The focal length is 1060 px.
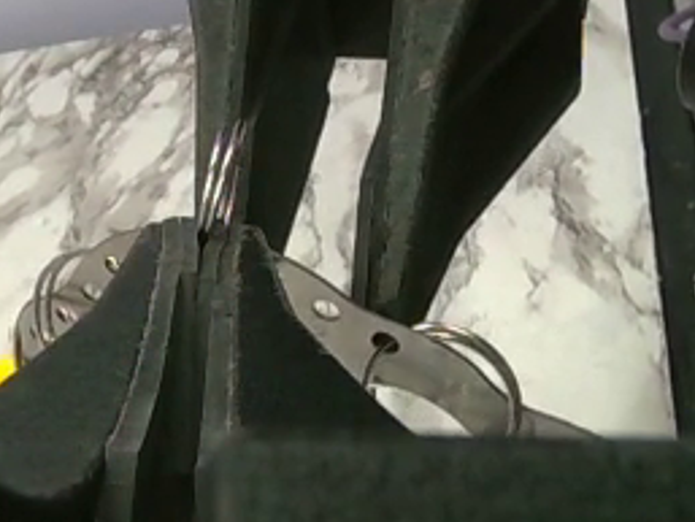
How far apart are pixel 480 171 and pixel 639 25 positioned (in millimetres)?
547

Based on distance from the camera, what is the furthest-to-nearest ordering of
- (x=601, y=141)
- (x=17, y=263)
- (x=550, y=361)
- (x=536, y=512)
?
1. (x=17, y=263)
2. (x=601, y=141)
3. (x=550, y=361)
4. (x=536, y=512)

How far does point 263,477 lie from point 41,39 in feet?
3.053

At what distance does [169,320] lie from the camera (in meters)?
0.108

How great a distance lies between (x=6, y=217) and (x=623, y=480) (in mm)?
725

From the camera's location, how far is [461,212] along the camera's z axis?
17.5cm

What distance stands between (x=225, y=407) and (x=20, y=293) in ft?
1.988

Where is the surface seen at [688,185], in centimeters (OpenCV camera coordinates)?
(18.2, -4.2, 58.5)

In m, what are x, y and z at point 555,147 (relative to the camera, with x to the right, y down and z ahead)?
(0.120, -0.067, 0.626)

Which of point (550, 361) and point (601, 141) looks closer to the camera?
point (550, 361)

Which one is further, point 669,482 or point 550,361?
point 550,361

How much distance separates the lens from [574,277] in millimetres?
560

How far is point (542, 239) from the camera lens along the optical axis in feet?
1.912

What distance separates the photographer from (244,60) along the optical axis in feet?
0.535

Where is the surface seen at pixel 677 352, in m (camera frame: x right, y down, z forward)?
(0.153, 0.041, 0.519)

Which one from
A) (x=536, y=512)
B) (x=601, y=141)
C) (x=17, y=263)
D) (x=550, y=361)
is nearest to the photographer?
(x=536, y=512)

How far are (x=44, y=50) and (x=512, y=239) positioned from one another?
46.7cm

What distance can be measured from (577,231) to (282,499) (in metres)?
0.562

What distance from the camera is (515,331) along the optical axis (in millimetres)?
547

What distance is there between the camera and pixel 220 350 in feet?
0.325

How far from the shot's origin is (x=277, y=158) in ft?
0.590

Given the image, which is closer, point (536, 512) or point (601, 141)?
point (536, 512)

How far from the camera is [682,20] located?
0.671 meters
